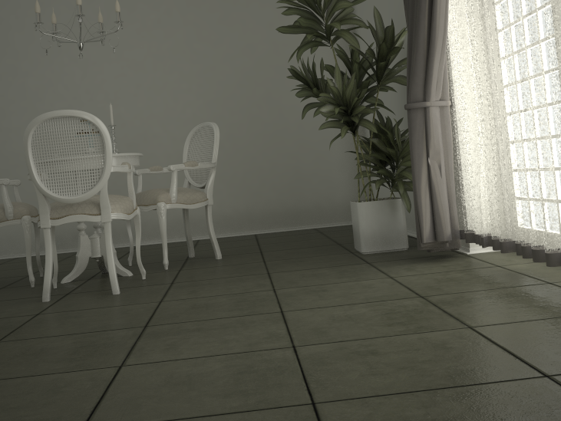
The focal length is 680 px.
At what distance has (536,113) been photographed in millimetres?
2848

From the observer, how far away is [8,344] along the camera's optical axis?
9.32 ft

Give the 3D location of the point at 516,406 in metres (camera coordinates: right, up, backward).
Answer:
(0.55, -0.46, -1.63)

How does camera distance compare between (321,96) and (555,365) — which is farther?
(321,96)

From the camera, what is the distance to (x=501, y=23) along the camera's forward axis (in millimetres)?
3109

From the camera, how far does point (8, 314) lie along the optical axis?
11.8 feet

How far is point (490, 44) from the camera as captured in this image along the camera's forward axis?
3.34 metres

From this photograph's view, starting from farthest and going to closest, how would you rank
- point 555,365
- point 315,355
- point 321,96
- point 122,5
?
1. point 122,5
2. point 321,96
3. point 315,355
4. point 555,365

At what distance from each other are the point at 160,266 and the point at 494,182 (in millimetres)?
2628

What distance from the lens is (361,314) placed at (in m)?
2.77

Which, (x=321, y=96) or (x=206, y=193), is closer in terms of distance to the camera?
(x=321, y=96)

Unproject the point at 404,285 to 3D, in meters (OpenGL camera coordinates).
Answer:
(0.60, -0.36, -3.33)

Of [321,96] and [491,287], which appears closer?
[491,287]

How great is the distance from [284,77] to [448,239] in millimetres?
3608

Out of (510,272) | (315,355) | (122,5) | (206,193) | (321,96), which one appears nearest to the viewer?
(315,355)

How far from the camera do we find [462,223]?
13.6 ft

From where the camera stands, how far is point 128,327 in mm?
2951

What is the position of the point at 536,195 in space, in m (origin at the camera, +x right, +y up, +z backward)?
(1.14, 0.07, -3.00)

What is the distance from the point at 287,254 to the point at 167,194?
99 cm

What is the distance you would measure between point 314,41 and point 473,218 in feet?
5.29

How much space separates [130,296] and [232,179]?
341 cm

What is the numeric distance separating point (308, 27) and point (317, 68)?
268 centimetres

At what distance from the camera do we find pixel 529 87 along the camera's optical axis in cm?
296
